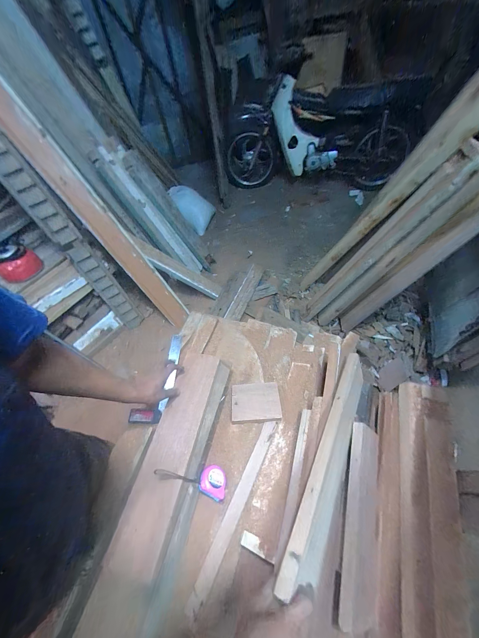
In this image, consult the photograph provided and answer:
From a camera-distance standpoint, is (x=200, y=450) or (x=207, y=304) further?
(x=207, y=304)

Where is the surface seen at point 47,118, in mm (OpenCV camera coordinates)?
(-1005, -1051, 1224)

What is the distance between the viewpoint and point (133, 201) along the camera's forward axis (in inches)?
57.42

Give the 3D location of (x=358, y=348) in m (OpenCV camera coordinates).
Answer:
(0.700, 0.172, 1.375)

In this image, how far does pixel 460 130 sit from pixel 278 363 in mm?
1077

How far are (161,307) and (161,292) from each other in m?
0.118

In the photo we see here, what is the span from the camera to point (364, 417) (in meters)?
0.683

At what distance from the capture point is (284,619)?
12.42 inches

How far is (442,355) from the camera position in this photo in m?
1.202

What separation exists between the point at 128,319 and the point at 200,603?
4.938ft

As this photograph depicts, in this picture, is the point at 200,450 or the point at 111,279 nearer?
the point at 200,450

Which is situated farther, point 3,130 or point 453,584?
point 3,130

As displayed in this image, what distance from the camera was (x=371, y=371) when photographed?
1298 millimetres

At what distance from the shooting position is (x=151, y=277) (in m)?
1.544

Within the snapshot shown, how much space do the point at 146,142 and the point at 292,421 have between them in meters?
2.708

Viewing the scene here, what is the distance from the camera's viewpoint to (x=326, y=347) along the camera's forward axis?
87.2 cm

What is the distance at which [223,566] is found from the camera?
0.531 meters

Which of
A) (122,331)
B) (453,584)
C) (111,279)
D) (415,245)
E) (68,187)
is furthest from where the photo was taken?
(122,331)

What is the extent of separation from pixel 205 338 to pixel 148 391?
13.01 inches

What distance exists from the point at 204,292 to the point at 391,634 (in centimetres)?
159.0

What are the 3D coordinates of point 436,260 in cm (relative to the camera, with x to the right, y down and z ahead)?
(85.7, -25.4, 101.6)

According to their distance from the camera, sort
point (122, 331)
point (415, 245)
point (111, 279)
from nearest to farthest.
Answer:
point (415, 245), point (111, 279), point (122, 331)

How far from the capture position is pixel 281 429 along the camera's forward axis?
680 mm
